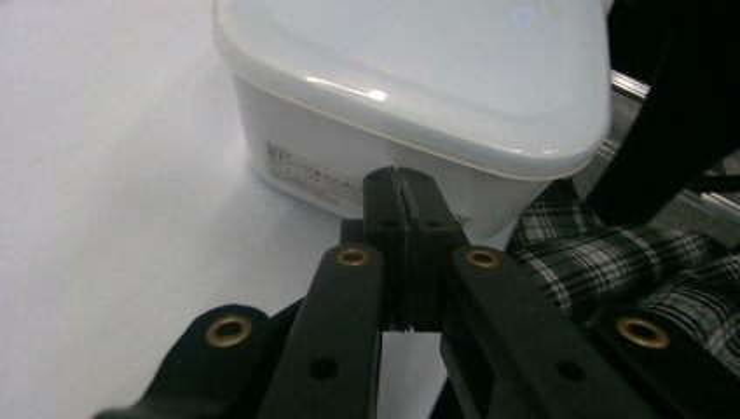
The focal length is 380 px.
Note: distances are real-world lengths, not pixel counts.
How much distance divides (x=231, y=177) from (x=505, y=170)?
10.3 centimetres

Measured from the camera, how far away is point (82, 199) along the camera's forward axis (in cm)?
13.2

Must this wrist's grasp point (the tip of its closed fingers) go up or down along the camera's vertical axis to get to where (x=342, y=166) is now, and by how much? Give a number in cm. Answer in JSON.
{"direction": "up", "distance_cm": 1.9}

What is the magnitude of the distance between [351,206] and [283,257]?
0.098 ft

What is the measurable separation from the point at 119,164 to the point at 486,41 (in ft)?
0.445

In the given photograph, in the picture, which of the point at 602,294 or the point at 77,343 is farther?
the point at 602,294

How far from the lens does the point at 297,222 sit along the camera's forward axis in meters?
0.142

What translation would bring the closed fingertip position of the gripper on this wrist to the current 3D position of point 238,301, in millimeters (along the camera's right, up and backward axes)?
(-53, -23, -10)

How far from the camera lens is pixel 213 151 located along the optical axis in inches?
6.01

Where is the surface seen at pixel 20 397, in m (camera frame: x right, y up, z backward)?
(-0.091, -0.049, -0.099)

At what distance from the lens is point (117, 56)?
0.561 feet

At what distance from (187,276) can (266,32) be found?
0.080m

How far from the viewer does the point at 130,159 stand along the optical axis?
0.144 m

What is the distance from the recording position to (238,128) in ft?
0.528

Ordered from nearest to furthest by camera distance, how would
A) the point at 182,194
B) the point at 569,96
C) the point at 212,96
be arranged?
the point at 569,96 < the point at 182,194 < the point at 212,96

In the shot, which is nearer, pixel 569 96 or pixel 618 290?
pixel 569 96

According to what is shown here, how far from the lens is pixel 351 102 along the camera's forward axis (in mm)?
91

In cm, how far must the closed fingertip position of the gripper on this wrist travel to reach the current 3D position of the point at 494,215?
2.8

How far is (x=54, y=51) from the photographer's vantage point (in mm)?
166

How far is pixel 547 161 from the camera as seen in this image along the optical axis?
95 mm

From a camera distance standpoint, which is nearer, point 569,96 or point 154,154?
point 569,96

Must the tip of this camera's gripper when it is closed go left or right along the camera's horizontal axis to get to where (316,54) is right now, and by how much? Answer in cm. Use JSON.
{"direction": "left", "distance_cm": 2.4}

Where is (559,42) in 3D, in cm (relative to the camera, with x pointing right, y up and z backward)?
(5.6, 4.9, -11.0)

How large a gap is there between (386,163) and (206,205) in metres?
0.073

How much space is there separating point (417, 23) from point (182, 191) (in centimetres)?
10.1

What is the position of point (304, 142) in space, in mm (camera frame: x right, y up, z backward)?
(-19, 20, -112)

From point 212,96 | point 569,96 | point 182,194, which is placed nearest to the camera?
point 569,96
